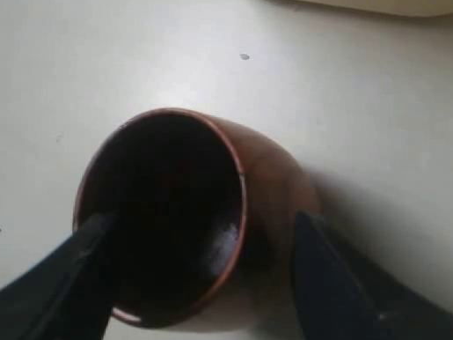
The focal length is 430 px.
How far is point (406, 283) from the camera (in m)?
0.163
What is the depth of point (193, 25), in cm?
25.2
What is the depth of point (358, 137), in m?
0.186
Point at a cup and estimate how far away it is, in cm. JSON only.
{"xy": [206, 194], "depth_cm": 19.2}
